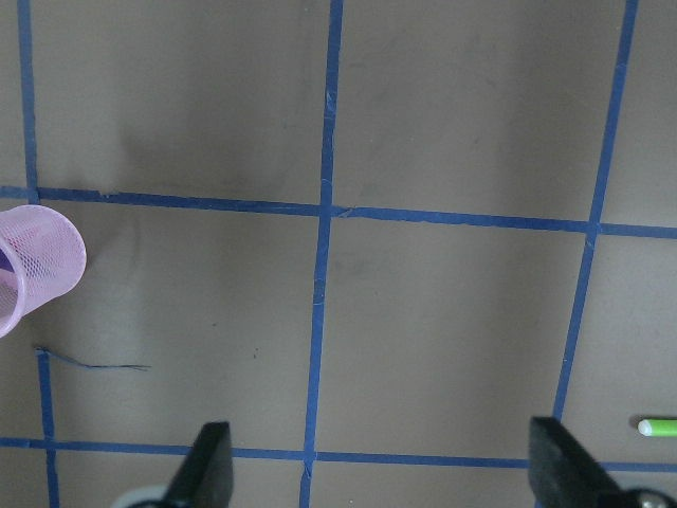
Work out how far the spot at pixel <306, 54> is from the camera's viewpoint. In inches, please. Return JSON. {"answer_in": 16}
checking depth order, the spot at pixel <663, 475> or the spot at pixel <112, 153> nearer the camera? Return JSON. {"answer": "spot at pixel <112, 153>"}
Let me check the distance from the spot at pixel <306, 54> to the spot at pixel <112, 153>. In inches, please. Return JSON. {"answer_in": 7}
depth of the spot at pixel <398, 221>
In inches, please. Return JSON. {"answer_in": 17}
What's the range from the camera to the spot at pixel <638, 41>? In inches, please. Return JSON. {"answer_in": 16}
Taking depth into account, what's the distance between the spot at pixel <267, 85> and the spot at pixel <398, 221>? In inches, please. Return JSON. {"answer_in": 6}
